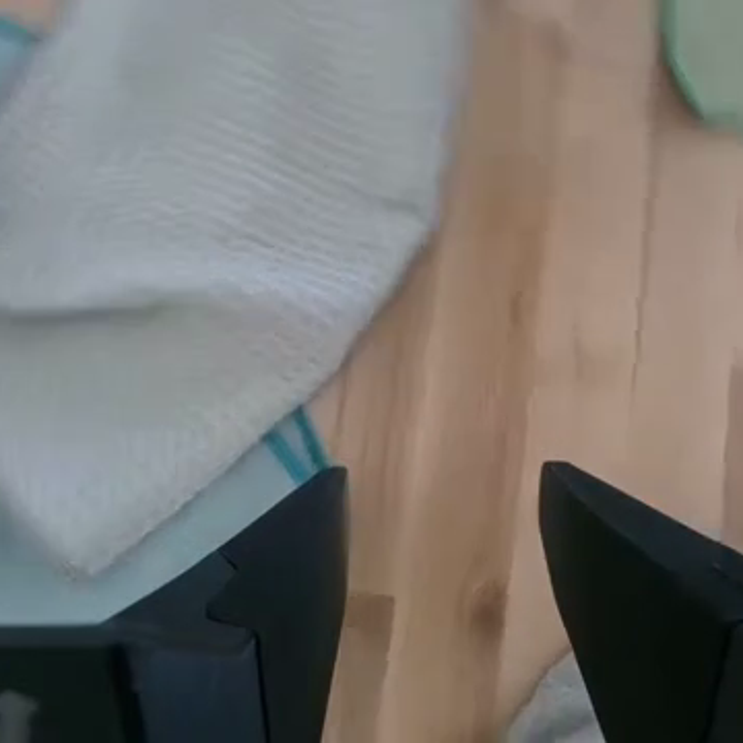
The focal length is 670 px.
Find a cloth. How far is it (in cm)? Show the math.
Pixel: (100, 287)
Endpoints: (32, 58), (307, 399)
Apparent size = sqrt((307 - 32)^2 + (399 - 58)^2) = 438 px
Real size: about 18.1 cm
Depth = focal length * real size / apparent size = 670 * 18.1 / 438 = 27.7 cm
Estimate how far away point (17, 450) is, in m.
0.245
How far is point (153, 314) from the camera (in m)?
0.261
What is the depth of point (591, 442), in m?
0.273
